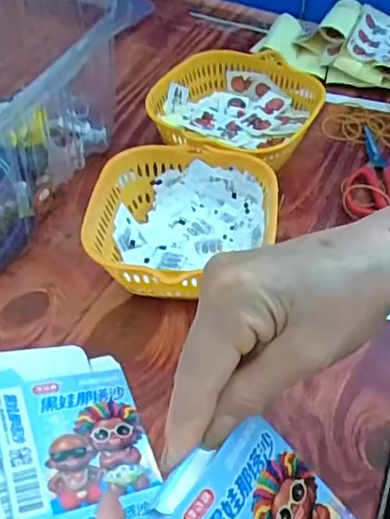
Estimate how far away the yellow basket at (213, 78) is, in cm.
53.5
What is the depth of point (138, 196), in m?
0.409
